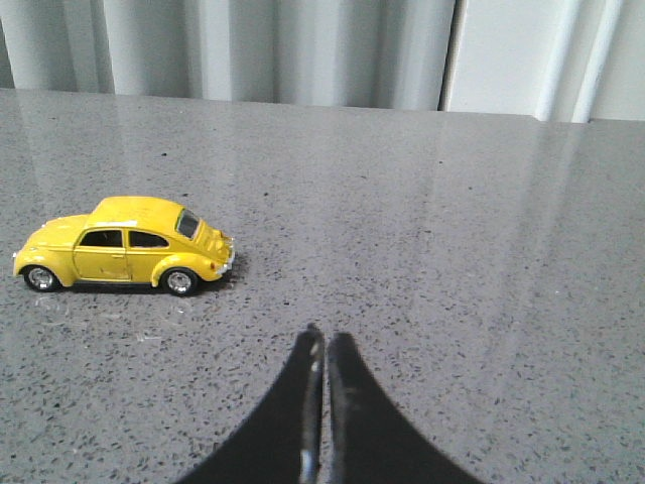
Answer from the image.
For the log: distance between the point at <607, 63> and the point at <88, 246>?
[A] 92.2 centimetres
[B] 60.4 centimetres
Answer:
B
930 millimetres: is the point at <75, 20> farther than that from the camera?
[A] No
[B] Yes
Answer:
A
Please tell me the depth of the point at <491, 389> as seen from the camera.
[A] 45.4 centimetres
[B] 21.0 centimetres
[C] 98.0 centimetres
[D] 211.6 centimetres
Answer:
B
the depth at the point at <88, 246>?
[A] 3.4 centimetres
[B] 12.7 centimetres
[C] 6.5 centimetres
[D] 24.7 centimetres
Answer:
D
